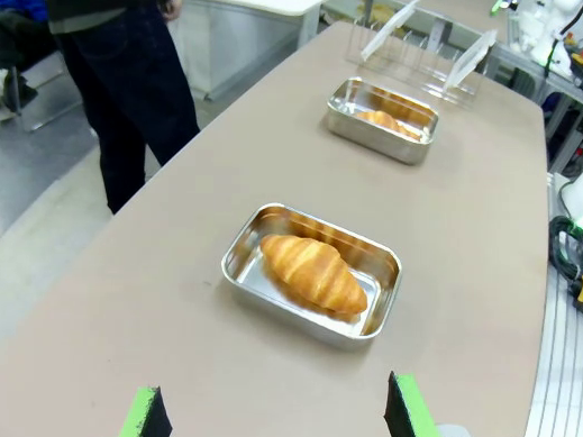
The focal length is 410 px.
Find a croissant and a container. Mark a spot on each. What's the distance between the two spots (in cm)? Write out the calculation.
Croissant: at (313, 270), depth ≈ 45.5 cm
Container: at (375, 267), depth ≈ 48.2 cm
Offset across the image ≈ 7.9 cm
Depth offset = 48.2 − 45.5 = 2.7 cm
Distance = √(offset across the image² + depth offset²) = √(7.9² + 2.7²) = 8.3 cm
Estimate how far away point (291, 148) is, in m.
0.626
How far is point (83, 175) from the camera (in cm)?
181.8
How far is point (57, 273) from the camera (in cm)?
151.7
